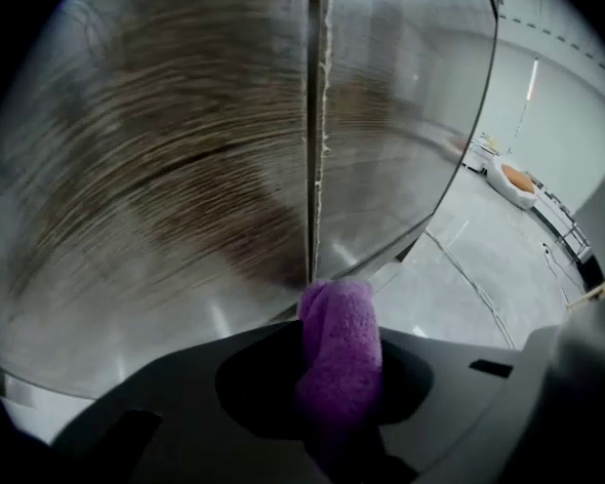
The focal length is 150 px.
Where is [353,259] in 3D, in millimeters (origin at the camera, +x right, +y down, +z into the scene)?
(60, 21, 176)

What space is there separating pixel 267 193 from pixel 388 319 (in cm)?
43.6

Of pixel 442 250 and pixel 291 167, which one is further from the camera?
pixel 442 250

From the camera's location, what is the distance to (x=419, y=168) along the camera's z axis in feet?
0.421

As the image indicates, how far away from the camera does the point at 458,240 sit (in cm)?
52.0

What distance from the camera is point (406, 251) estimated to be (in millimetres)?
426

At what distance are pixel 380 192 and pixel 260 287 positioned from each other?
0.121 m

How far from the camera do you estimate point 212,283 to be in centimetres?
8.1

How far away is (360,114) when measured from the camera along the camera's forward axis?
0.198 ft

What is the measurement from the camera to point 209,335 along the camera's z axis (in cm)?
12.3

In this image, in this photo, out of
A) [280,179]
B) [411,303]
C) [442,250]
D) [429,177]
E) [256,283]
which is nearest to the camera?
[280,179]

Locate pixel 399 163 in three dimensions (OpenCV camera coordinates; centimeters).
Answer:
(7.7, -6.4, 10.4)

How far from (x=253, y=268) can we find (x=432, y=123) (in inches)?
7.33

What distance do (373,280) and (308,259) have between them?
1.260 feet

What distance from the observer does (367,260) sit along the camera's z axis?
0.210 m

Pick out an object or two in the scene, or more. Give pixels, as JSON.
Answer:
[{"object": "cloth", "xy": [337, 329]}]

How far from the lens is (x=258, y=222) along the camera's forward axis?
74 mm

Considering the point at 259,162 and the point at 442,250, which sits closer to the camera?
the point at 259,162
